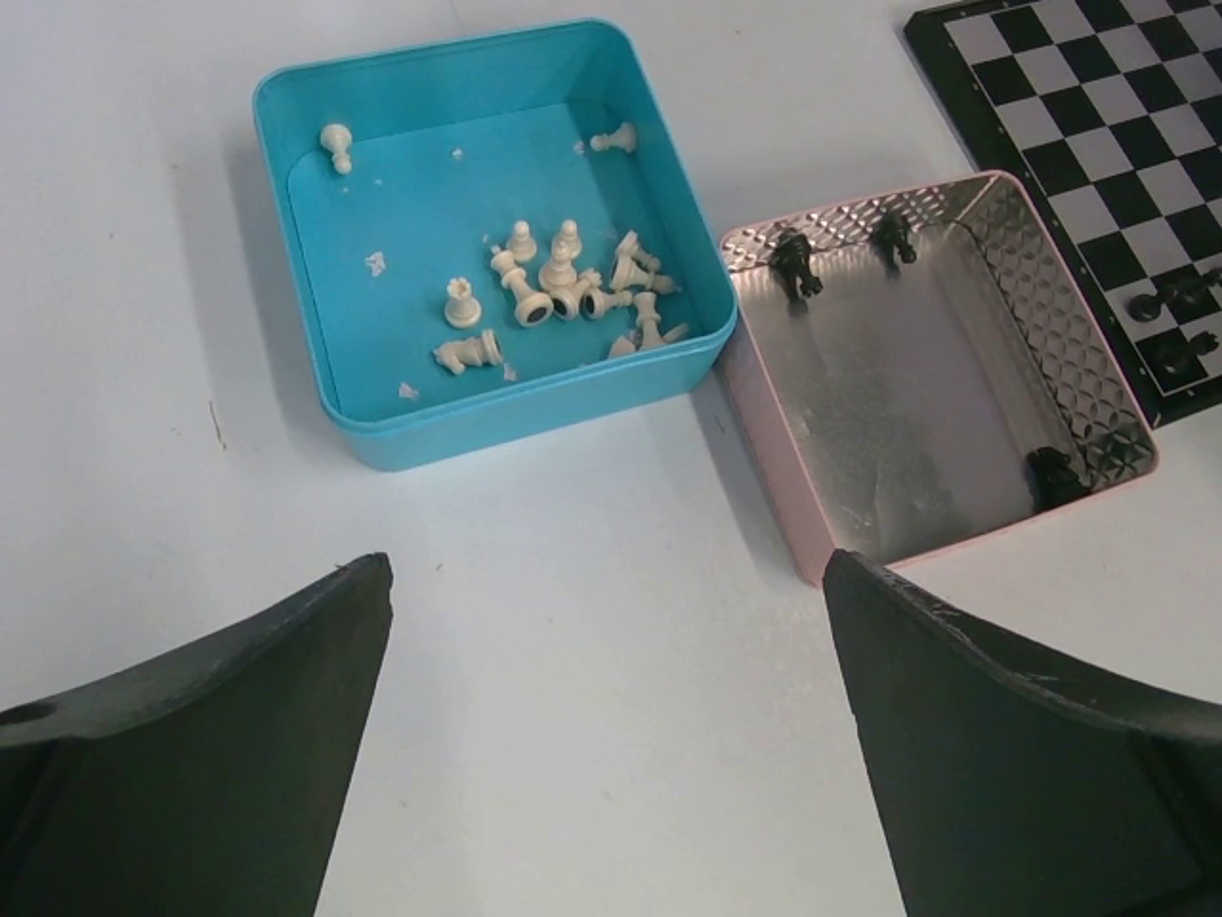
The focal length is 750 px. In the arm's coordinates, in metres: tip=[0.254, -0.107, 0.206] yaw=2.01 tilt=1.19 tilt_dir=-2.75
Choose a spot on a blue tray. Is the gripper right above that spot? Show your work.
Blue tray: at (472, 128)
Going straight down, the gripper lands at: (569, 633)
Error right in the image ≈ -0.056 m
Error up in the image ≈ 0.267 m
Image right, in the arm's axes = (cos(yaw), sin(yaw)) = (cos(2.01), sin(2.01)) = (-0.425, 0.905)
Image up, in the arm's axes = (-sin(yaw), cos(yaw)) = (-0.905, -0.425)
Move = error right × image right + error up × image up = -0.056 × (-0.425, 0.905) + 0.267 × (-0.905, -0.425) = (-0.218, -0.164) m
Goal = tip + move = (0.254, -0.107) + (-0.218, -0.164) = (0.036, -0.271) m
Distance to move = √((-0.218)² + (-0.164)²) = 0.273 m
Lined up (within 0.02 m)? 0.273 ≥ 0.02, so no
